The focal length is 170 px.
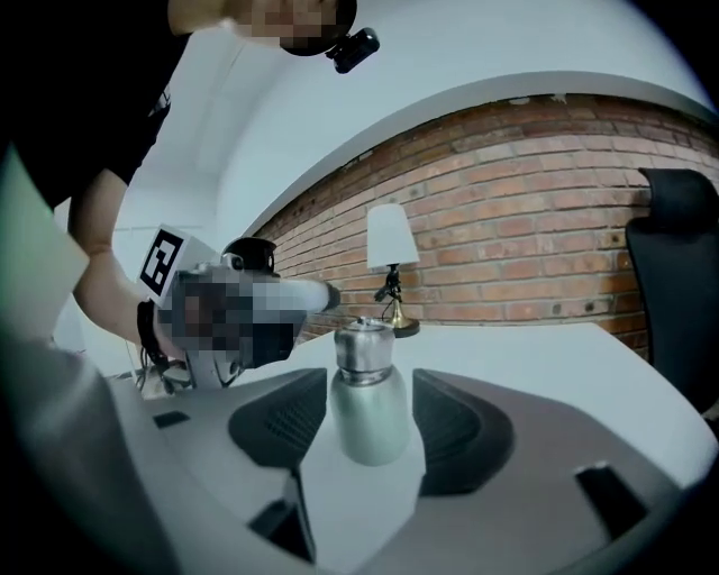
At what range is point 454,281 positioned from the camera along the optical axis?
1.604 ft

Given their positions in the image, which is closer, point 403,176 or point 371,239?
point 371,239

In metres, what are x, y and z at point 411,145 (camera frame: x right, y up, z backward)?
(0.167, 0.511, -0.495)

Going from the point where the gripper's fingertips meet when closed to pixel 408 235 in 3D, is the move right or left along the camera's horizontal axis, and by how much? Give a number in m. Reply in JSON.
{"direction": "right", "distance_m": 0.127}

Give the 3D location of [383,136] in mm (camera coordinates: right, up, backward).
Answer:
(65, 537, -485)

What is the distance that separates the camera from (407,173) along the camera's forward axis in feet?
1.73

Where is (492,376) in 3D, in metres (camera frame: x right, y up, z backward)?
(0.227, -0.162, -0.239)

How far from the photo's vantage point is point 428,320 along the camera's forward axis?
0.55 m

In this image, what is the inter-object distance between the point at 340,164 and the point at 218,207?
2560 millimetres

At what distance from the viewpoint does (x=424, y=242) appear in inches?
20.90

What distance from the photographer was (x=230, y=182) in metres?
1.45

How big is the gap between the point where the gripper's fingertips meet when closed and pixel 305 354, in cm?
42.0

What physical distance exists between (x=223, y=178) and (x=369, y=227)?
2.80m

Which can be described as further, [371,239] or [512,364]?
[371,239]

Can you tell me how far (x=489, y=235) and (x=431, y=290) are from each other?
244mm

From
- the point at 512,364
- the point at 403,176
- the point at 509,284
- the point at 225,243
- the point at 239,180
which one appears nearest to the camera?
the point at 512,364

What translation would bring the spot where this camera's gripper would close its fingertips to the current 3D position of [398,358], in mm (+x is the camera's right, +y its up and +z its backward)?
(82, -113, -259)

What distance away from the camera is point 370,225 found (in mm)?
481

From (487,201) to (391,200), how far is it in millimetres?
322

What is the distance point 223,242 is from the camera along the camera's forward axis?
1754 millimetres

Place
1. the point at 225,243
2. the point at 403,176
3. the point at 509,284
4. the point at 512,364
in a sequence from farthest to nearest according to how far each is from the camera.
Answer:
the point at 225,243 > the point at 403,176 > the point at 509,284 > the point at 512,364

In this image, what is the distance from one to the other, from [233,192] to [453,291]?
7.033 ft

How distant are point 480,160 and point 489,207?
0.16 m

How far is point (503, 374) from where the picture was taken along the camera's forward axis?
23.4cm

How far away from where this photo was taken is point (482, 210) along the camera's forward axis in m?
0.41

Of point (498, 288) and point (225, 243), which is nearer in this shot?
point (498, 288)

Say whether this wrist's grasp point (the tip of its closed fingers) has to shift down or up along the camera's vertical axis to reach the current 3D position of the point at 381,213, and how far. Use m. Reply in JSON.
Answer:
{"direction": "up", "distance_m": 0.257}
